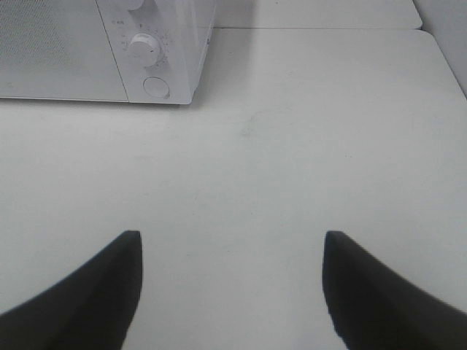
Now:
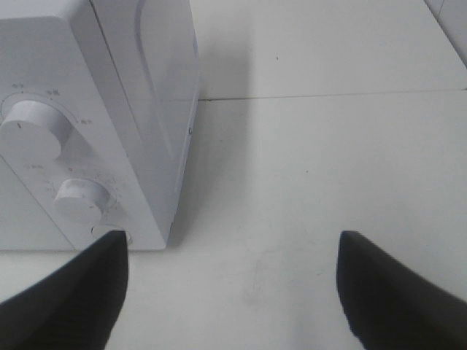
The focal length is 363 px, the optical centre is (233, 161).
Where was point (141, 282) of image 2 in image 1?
[173, 124]
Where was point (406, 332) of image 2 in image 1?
on the gripper
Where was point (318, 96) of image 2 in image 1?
[305, 28]
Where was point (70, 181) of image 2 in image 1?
[139, 34]
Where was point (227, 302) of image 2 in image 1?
[231, 135]
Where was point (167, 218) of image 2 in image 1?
[192, 84]
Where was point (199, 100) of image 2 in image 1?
[214, 27]
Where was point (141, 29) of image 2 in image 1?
out of view
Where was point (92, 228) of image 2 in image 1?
[144, 81]
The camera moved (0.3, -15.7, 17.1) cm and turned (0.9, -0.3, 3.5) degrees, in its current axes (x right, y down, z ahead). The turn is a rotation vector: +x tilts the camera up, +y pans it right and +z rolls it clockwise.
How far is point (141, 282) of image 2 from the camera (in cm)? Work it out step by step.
In image 1: (173, 124)
Lens distortion: small
With the camera's turn undone = (173, 124) rotated by (-0.9, 0.3, -3.5) degrees = (173, 133)
Shift in y = 133 - 282 = -149 px
Pixels from centre = 133 - 161 = -28 px
Depth = (focal length * move down - pixels from centre * move ahead) / shift = (363 * (-15.7) - (-28) * 17.1) / (-149) = (-5699.1 - (-478.8)) / (-149) = -5220.3 / (-149) = 35.0 cm
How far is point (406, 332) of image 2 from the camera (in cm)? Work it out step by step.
In image 1: it moves with the camera, so can't triangulate
Depth ≈ 8.2 cm
